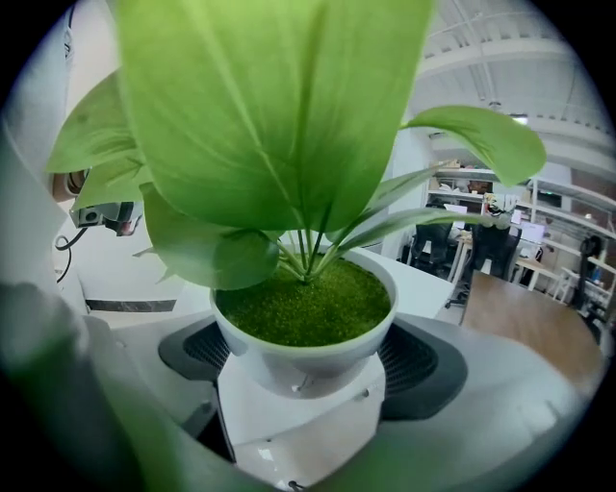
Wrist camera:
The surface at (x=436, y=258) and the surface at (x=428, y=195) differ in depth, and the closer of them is the surface at (x=436, y=258).
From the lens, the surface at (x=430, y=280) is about 32 cm away.
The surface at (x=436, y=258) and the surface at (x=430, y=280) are 170 cm apart.
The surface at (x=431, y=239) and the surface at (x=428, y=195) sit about 138 cm from each other.
